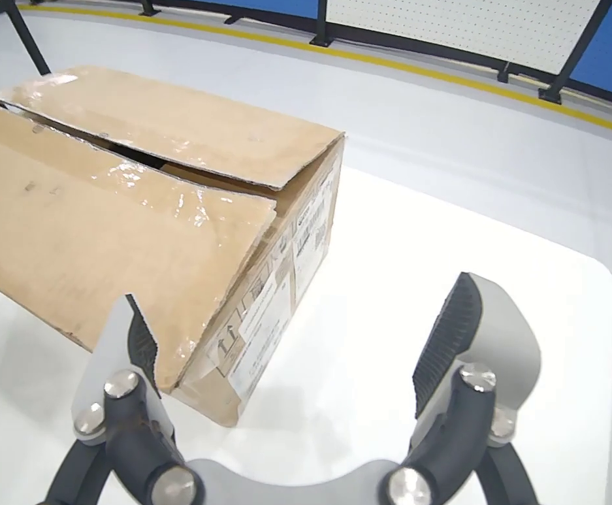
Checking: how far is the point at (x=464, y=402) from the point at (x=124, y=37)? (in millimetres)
2979 mm
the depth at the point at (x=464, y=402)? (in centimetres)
6.4 cm
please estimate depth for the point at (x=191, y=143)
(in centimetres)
24.6 cm
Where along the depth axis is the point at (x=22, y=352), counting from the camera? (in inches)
12.6 in
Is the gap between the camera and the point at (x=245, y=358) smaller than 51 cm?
yes
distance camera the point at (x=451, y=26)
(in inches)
72.7 in
